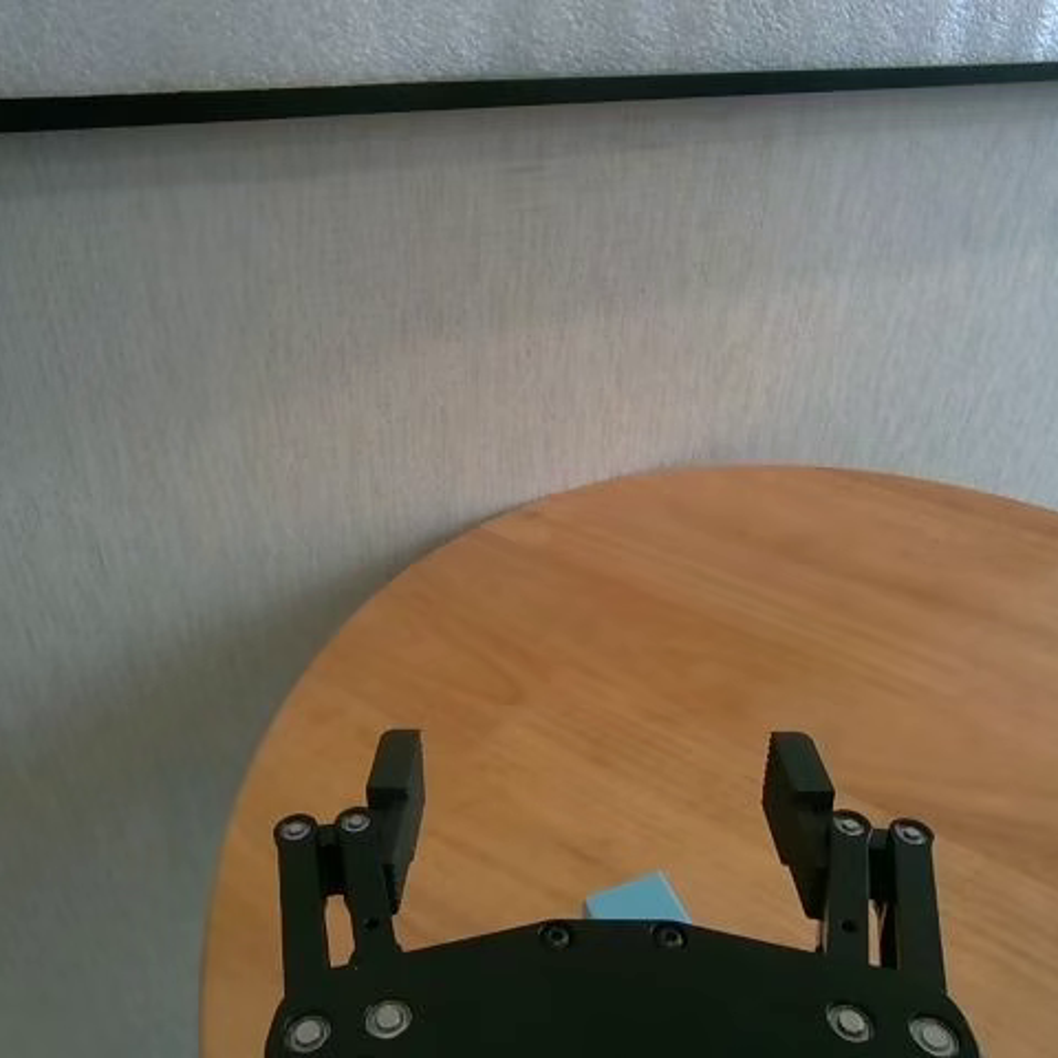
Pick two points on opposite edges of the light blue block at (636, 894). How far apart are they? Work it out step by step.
Actual size ~ 2.8 cm
Endpoints: (596, 893), (678, 897)
Size in the image = sqrt((678 - 596)**2 + (897 - 893)**2) = 82 px
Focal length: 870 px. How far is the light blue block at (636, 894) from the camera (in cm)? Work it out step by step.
Depth = focal length * actual size / size in the image = 870 * 2.8 / 82 = 29.7 cm
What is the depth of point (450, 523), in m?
0.546
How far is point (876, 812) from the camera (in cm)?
36.7
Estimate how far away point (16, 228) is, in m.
0.353
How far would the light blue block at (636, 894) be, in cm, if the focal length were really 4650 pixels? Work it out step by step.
Depth = focal length * actual size / size in the image = 4650 * 2.8 / 82 = 158.8 cm
